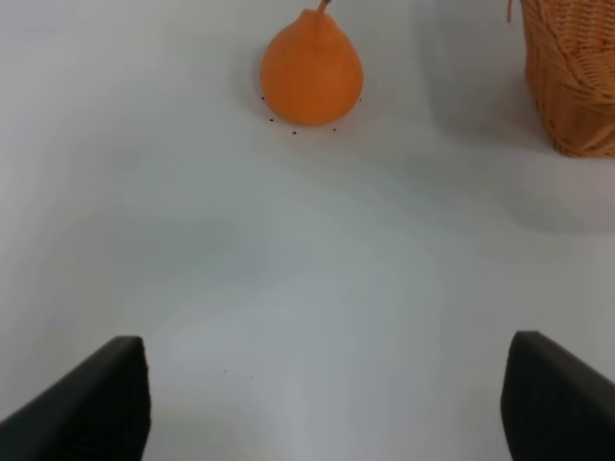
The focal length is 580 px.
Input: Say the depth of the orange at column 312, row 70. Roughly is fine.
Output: Depth: 17 in.
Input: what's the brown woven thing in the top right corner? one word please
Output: basket
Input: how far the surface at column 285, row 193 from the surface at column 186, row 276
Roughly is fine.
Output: About 4 in, straight-line.
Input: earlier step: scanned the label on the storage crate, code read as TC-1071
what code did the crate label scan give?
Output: it was TC-1071
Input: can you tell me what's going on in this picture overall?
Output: a round orange fruit with a brown stem sits on a plain, pale grey surface near the top of the view. part of a brown woven basket shows in the top right corner. two dark, blurry gripper fingers poke in from the bottom corners, and nothing is between them.
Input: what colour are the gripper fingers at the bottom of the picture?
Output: they're black.
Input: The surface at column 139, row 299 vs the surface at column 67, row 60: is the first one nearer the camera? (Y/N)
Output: Y
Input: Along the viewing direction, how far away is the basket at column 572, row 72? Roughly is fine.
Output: Roughly 16 in.
